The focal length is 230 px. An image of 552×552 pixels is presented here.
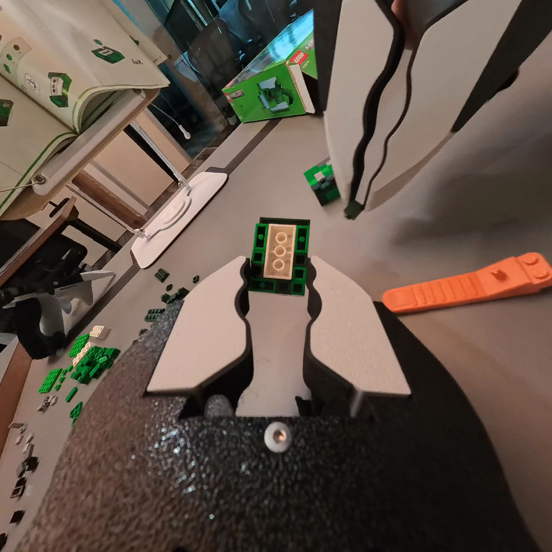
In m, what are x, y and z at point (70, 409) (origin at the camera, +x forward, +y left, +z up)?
(0.277, 0.246, -0.160)

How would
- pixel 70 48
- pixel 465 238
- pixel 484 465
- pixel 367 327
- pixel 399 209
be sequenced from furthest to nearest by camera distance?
1. pixel 70 48
2. pixel 399 209
3. pixel 465 238
4. pixel 367 327
5. pixel 484 465

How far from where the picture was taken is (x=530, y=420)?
0.301 feet

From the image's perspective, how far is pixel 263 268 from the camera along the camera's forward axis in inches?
5.26

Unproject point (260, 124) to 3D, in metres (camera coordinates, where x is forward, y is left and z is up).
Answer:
(0.489, 0.032, 0.320)

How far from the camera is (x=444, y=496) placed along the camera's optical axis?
1.65 inches

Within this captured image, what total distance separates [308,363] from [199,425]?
3.5 cm

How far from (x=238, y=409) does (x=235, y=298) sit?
0.11 m

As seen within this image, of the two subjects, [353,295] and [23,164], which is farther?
[23,164]

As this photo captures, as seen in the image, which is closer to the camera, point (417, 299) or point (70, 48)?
point (417, 299)

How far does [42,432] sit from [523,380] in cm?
45.4

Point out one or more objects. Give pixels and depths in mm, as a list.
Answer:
- orange brick separator (466, 286): 123 mm
- grey table (483, 368): 107 mm
- green LEGO box (268, 92): 406 mm
- small finished green build (321, 185): 227 mm
- open instruction booklet (59, 74): 273 mm
- green brick assembly (281, 260): 134 mm

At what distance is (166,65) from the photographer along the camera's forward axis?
296.2 cm

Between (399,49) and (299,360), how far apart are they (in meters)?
0.17

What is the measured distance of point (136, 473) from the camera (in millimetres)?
44

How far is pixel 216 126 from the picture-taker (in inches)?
134.39

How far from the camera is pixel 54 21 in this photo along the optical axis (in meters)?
0.29

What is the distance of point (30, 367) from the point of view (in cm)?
43.0
